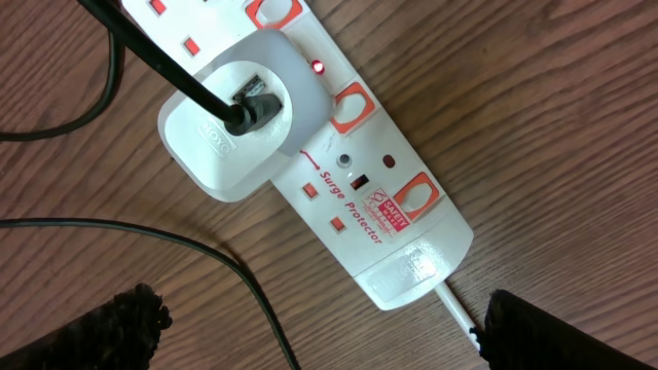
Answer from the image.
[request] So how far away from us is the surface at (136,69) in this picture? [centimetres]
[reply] Somewhere near 18.0 centimetres.
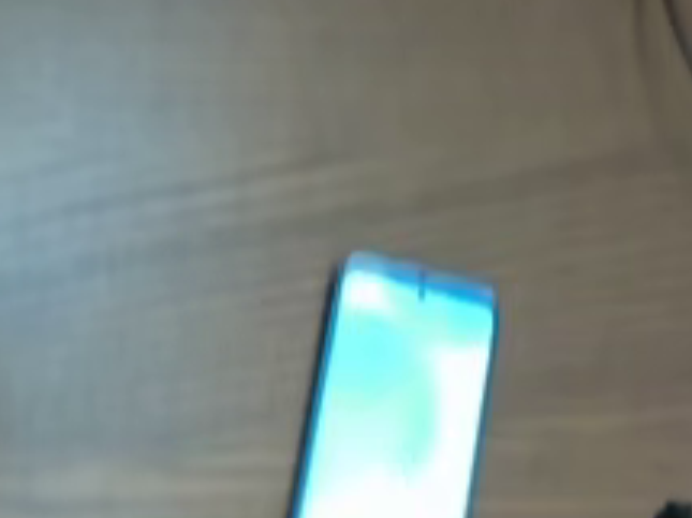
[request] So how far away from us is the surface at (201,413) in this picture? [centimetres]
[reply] Somewhere near 40.5 centimetres.
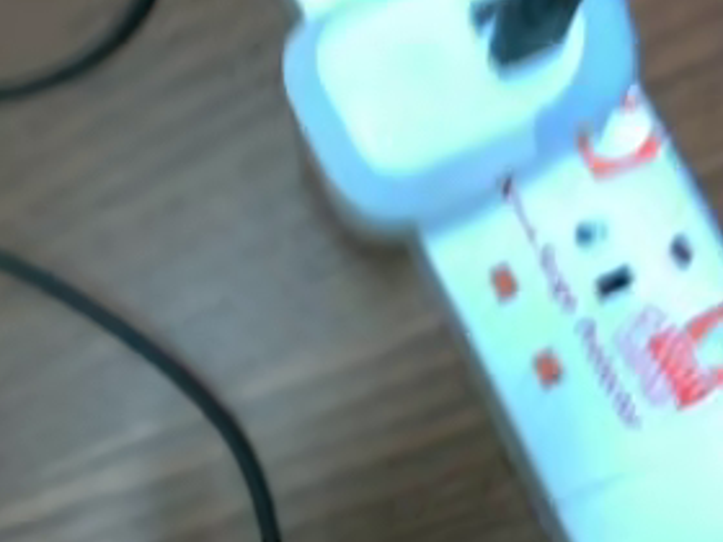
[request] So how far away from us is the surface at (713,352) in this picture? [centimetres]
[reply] Somewhere near 20.5 centimetres.
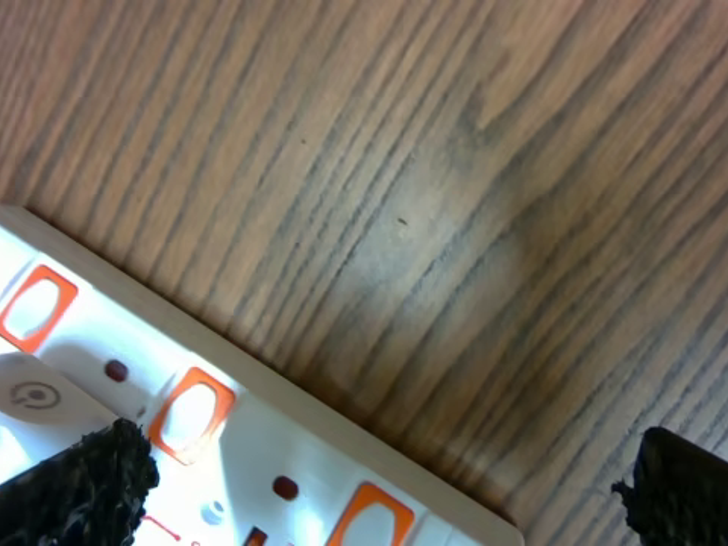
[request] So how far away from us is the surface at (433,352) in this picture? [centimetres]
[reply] Somewhere near 13.4 centimetres.
